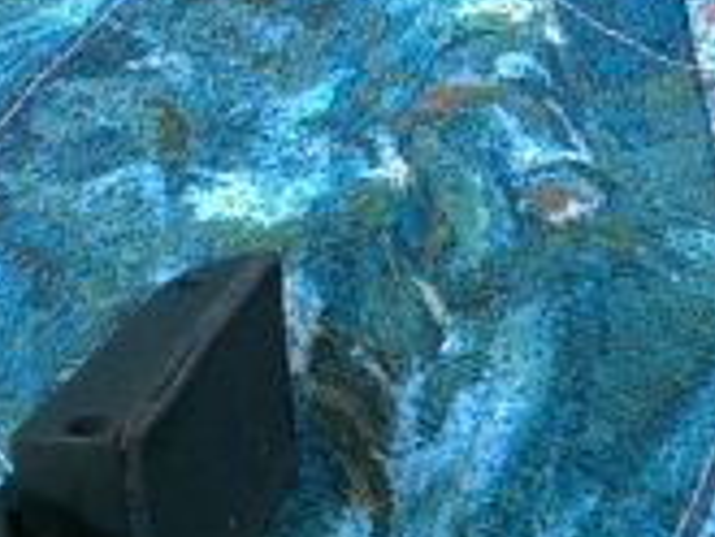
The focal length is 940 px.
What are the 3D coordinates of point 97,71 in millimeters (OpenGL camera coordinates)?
(-34, 26, -132)

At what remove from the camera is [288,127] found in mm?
120

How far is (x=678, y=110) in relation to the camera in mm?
111

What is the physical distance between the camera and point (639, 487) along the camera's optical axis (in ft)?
0.286

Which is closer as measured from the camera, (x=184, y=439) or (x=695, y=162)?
(x=184, y=439)

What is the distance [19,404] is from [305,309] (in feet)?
0.098

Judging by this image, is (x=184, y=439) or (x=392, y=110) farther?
(x=392, y=110)

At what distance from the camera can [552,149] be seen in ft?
0.358

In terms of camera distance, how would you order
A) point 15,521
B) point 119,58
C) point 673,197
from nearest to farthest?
point 15,521
point 673,197
point 119,58

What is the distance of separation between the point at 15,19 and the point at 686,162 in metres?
0.097

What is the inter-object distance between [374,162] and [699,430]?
4.9cm

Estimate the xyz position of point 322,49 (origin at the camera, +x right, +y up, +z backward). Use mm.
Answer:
(-4, 30, -129)

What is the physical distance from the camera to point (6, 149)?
124 millimetres

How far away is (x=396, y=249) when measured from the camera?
104 millimetres

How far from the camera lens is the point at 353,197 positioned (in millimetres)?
110

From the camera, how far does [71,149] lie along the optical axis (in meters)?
0.122

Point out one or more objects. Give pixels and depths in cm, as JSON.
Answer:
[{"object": "chest pocket", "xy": [474, 331], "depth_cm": 9.7}]
